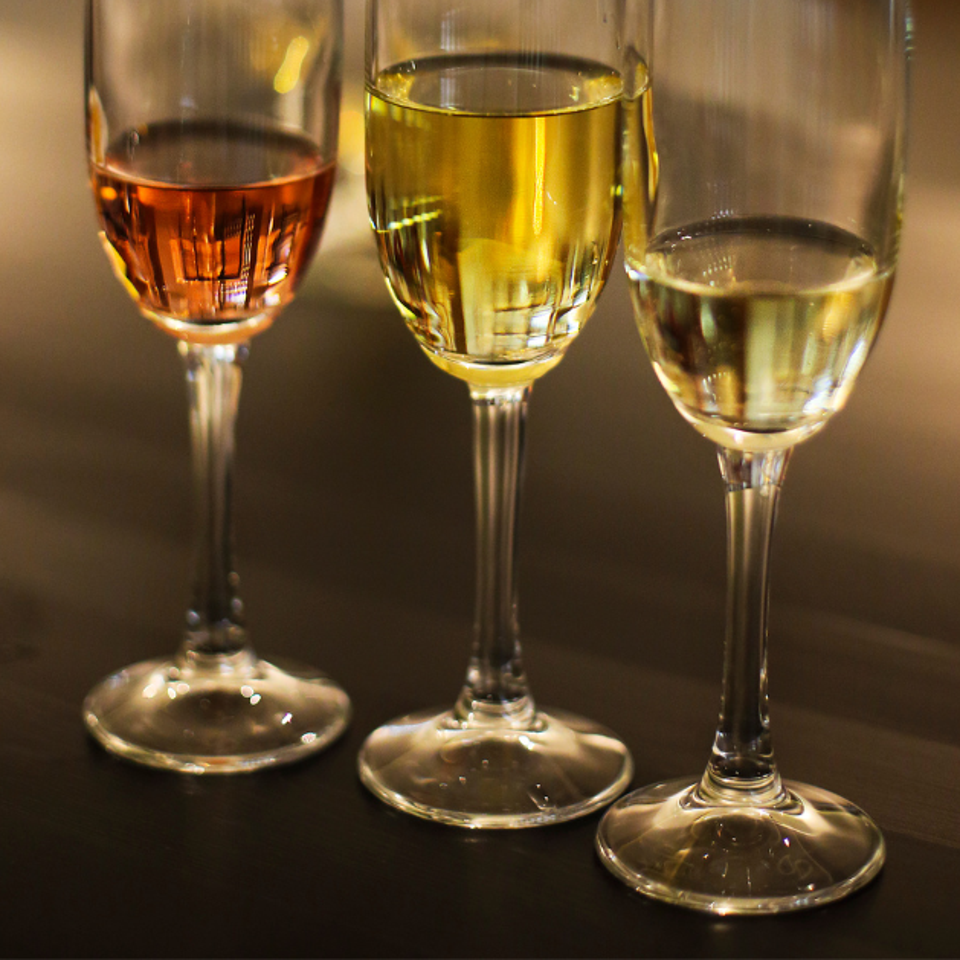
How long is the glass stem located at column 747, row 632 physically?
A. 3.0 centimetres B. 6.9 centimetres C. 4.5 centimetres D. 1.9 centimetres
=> B
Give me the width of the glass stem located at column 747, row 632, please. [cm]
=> 0.9 centimetres
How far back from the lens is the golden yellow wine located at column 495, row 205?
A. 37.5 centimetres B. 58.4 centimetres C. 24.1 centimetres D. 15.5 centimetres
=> B
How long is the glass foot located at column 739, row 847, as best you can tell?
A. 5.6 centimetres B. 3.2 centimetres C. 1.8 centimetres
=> A
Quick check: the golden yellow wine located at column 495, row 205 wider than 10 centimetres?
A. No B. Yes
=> A
